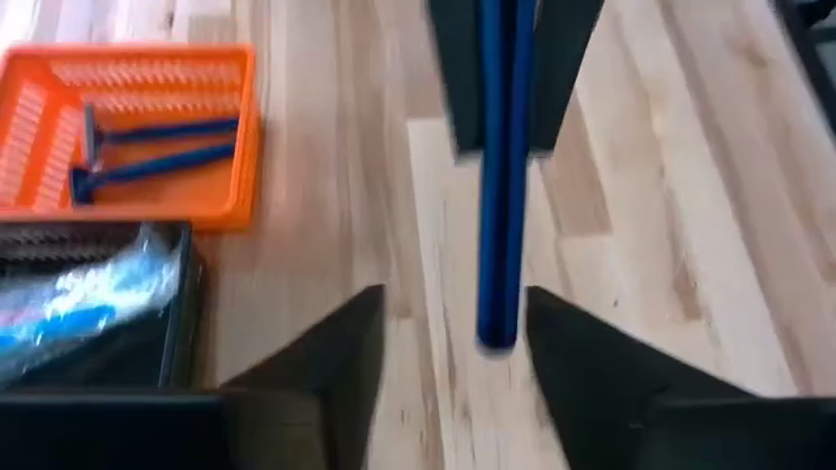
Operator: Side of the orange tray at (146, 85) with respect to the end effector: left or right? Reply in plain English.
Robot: With respect to the fingers, the orange tray at (146, 85) is located on the left.
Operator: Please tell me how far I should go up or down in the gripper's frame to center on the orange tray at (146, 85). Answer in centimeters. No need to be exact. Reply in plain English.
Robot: In gripper coordinates, the vertical correction needed to align with the orange tray at (146, 85) is 6 cm up.
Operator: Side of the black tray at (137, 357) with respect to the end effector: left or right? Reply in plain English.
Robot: With respect to the fingers, the black tray at (137, 357) is located on the left.
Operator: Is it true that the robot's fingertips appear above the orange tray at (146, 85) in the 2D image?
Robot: No.
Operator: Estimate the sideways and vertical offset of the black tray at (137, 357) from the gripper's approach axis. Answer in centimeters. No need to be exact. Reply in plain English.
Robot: To line the gripper up with the black tray at (137, 357) in its own frame, it should move 16 cm left and 8 cm down.
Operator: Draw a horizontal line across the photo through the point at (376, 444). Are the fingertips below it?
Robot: No.
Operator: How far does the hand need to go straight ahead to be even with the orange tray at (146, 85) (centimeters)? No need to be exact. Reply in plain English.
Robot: In the gripper's forward direction, the gap from the tips to the orange tray at (146, 85) measures 20 cm.
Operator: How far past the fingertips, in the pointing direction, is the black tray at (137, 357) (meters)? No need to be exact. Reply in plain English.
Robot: Along the tool axis, the black tray at (137, 357) sits beyond the tool tip by 0.09 m.
